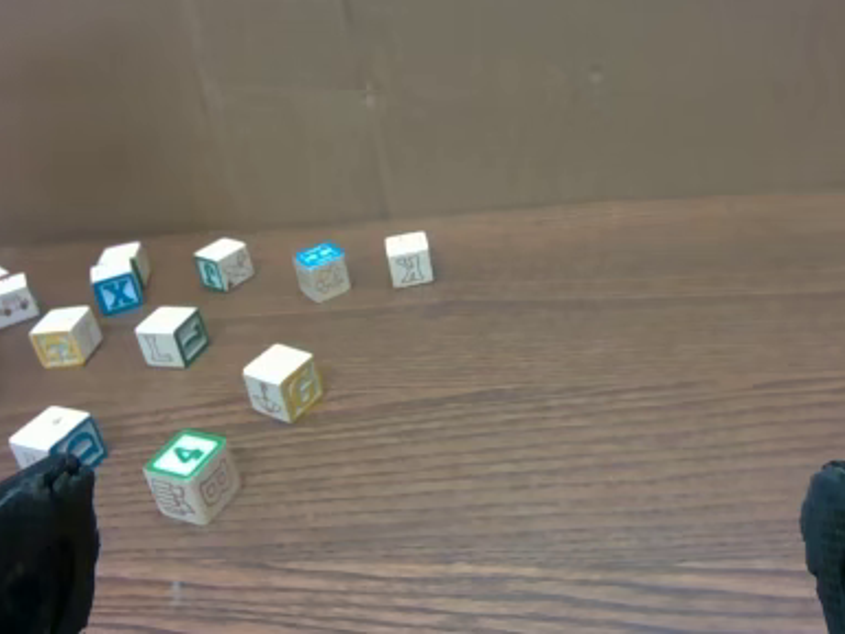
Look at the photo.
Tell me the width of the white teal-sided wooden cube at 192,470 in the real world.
44 millimeters
